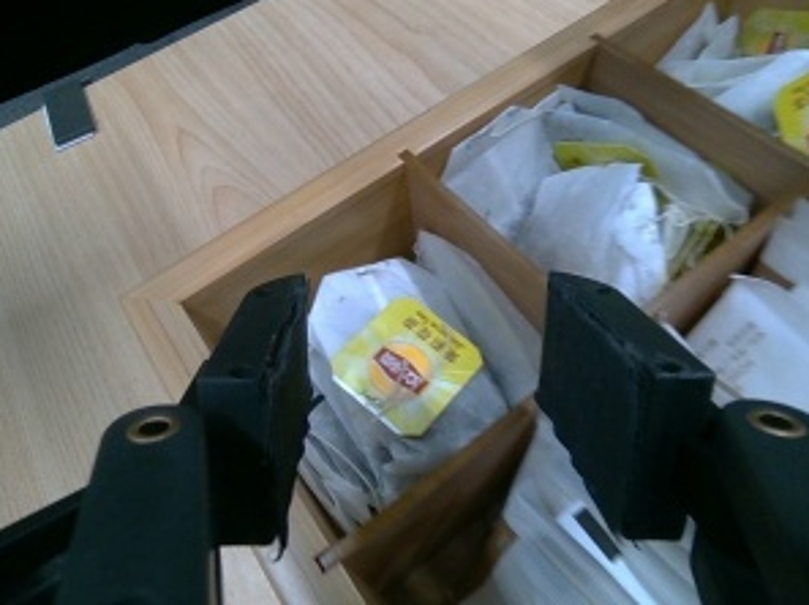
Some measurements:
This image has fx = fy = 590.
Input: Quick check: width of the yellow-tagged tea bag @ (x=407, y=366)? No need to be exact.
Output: 3 cm.
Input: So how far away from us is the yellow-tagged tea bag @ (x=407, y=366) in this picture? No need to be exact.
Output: 14 cm.
